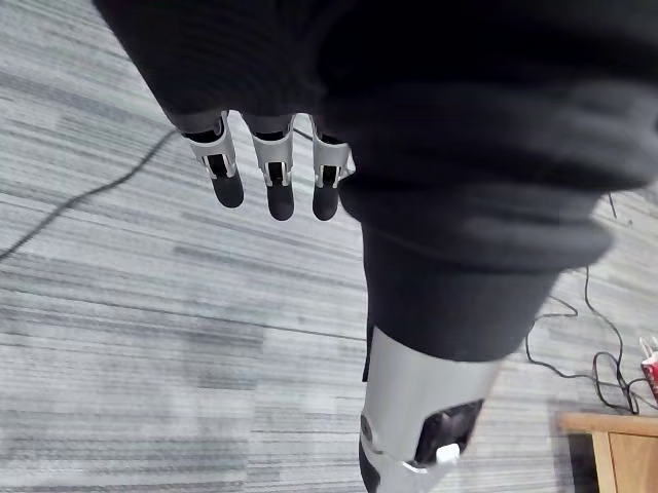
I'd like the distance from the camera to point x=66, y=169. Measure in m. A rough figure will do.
Roughly 0.50m.

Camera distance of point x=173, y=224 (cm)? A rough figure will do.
54cm, roughly.

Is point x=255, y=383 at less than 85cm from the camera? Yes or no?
yes

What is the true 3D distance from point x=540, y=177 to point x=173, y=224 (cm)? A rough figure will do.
Looks like 58cm.

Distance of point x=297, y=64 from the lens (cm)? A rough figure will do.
Roughly 6cm.

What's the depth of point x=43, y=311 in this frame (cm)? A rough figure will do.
Approximately 43cm.

